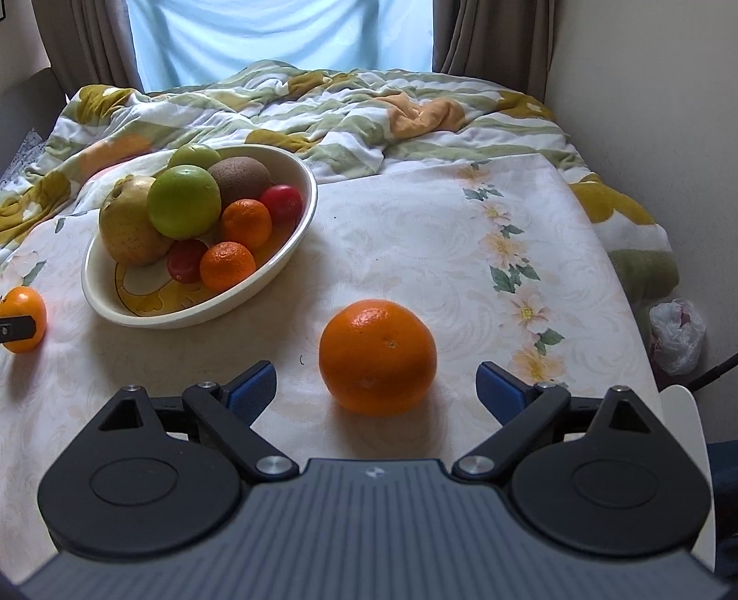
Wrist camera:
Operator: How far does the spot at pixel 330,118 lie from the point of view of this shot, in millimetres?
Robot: The camera is separated from the spot at pixel 330,118 by 759 millimetres.
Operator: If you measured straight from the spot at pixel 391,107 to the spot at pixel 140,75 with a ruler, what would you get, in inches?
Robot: The estimated distance from the spot at pixel 140,75 to the spot at pixel 391,107 is 48.4 inches.
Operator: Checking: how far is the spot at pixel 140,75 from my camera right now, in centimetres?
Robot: The z-distance from the camera to the spot at pixel 140,75 is 104.5 centimetres.
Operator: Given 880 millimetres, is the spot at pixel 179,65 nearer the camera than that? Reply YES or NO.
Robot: NO
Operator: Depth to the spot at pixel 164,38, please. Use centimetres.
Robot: Looking through the camera, the spot at pixel 164,38 is about 101.3 centimetres away.
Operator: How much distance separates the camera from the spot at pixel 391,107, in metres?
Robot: Along the camera's viewing axis, the spot at pixel 391,107 is 0.711 metres out.
